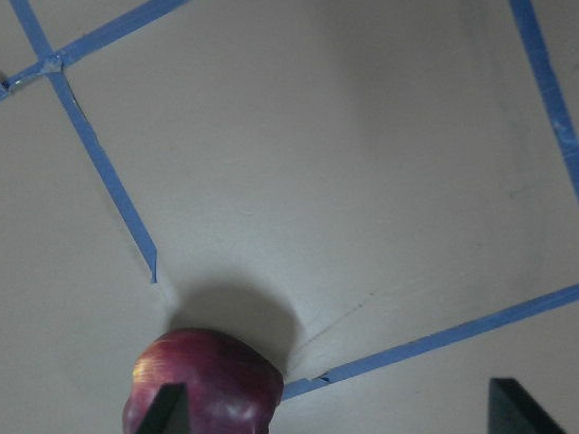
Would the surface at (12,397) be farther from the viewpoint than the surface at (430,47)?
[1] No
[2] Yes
2
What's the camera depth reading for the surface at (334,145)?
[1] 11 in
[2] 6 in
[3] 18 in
1
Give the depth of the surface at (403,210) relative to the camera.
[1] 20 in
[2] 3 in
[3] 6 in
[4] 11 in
4
